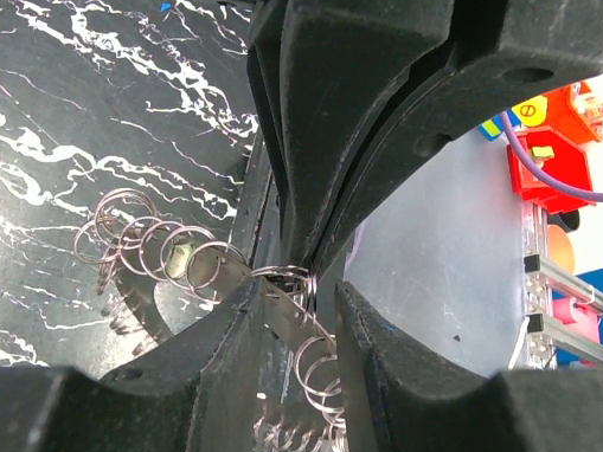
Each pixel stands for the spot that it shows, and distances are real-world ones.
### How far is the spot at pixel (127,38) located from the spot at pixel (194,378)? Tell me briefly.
19.4 inches

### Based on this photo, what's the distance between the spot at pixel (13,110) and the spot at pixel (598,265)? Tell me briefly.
Just about 99.6 inches.

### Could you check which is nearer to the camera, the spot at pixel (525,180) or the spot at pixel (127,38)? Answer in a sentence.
The spot at pixel (127,38) is closer.

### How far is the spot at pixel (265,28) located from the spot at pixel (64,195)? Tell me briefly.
About 13.9 inches apart.

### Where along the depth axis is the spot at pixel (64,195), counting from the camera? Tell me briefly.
Looks like 15.8 inches.

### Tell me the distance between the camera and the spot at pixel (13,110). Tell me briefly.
Roughly 15.7 inches.

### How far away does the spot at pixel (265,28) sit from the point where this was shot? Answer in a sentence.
I'd estimate 4.3 inches.

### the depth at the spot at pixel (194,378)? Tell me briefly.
Around 2.8 inches.

